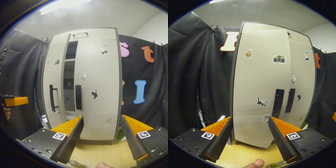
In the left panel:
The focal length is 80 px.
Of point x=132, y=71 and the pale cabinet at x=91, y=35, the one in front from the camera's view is the pale cabinet at x=91, y=35.
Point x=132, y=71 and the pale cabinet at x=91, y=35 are 0.596 meters apart.
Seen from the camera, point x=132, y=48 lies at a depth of 0.651 meters.
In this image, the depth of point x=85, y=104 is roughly 0.415 meters.
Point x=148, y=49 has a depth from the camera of 0.594 meters.
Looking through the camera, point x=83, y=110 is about 0.418 meters away.
